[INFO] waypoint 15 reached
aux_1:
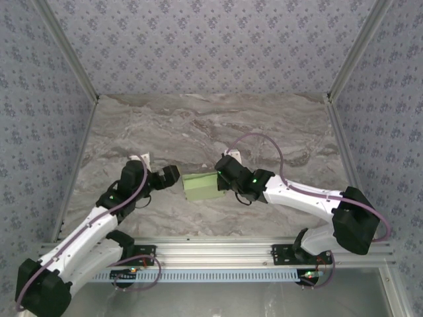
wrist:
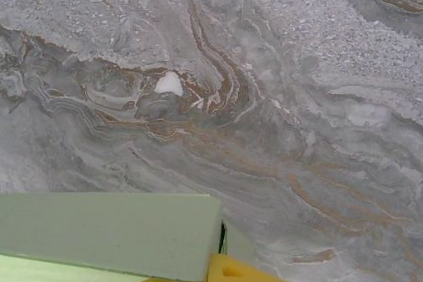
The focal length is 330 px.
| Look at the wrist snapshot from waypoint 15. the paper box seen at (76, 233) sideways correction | left 0.04 metres |
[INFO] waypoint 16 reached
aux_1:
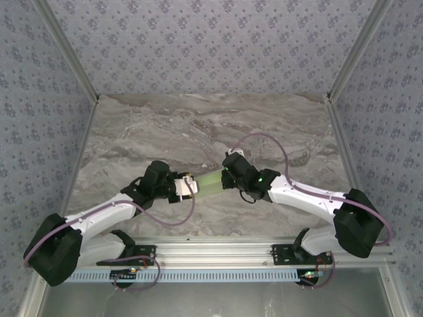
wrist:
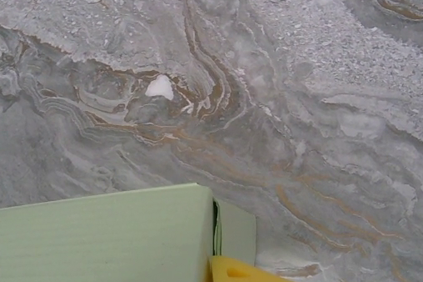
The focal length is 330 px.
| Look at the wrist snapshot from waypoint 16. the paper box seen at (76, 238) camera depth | 0.09 metres |
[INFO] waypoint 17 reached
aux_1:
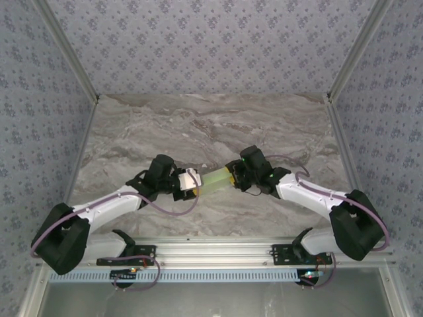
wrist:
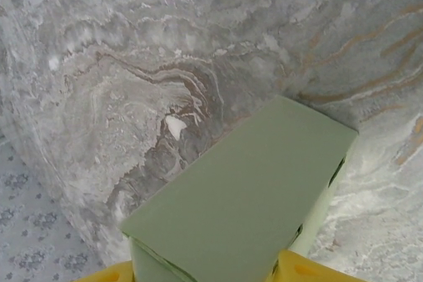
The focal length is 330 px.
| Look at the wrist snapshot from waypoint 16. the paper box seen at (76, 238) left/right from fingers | left 0.04 metres |
